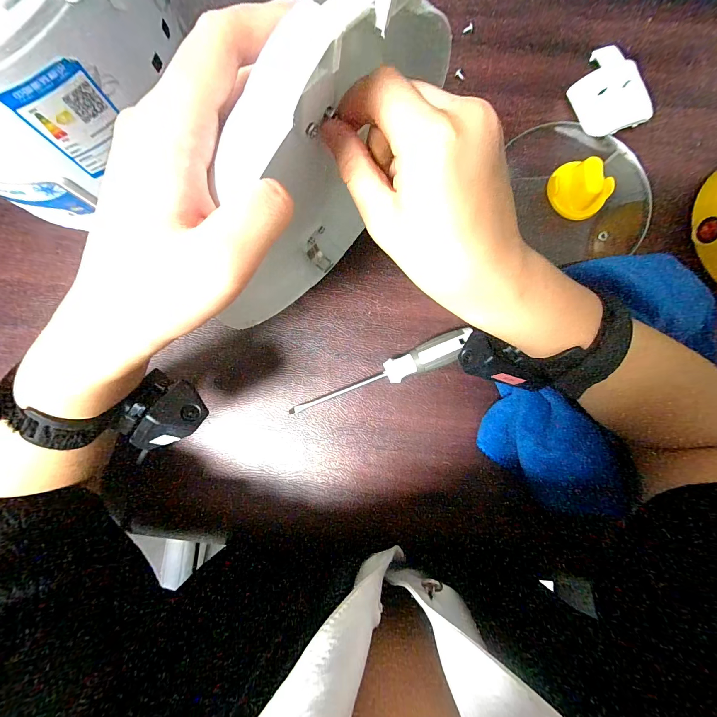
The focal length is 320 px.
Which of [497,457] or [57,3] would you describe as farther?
[497,457]

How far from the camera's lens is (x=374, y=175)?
15.8 centimetres

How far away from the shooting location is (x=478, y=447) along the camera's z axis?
30.1 centimetres

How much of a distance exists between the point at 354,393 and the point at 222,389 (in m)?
0.13

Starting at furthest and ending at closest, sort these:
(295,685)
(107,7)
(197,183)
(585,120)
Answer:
(585,120) → (107,7) → (295,685) → (197,183)

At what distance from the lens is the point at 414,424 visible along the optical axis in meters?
0.31

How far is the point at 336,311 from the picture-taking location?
322mm

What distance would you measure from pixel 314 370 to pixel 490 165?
22.7 centimetres

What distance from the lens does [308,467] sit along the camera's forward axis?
12.18 inches

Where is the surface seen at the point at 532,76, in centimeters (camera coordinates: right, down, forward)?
(18.0, -29.3, 33.5)

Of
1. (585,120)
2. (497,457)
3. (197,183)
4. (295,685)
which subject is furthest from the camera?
(585,120)

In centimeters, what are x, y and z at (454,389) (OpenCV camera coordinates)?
(9.3, 3.0, 31.5)

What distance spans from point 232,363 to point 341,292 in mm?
129

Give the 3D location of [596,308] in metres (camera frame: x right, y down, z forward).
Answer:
(0.139, -0.030, 0.189)

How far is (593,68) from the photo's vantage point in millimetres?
321

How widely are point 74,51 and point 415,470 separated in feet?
1.21

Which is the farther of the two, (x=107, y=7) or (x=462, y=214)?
(x=107, y=7)

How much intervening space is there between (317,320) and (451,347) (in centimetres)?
13.1

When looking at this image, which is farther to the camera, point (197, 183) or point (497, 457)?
point (497, 457)

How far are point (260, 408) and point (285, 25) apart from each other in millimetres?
274

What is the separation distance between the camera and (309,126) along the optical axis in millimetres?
156

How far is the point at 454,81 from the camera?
34.2 centimetres

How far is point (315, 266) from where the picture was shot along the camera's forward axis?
313 mm
